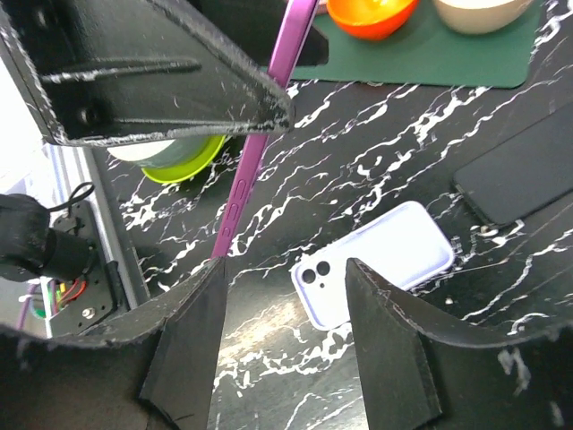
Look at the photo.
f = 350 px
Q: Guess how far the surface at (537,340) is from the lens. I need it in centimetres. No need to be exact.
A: Approx. 4 centimetres.
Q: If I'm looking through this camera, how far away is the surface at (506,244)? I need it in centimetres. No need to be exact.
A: Approx. 32 centimetres.
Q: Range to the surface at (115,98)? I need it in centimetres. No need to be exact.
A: Approx. 12 centimetres.
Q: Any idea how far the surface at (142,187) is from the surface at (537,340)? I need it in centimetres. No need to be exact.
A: Approx. 54 centimetres.
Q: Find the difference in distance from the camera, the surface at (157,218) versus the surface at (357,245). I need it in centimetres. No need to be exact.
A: Approx. 12 centimetres.
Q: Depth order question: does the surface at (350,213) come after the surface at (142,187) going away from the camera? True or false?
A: False.
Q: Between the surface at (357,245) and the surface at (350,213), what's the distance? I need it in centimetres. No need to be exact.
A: Approx. 4 centimetres.
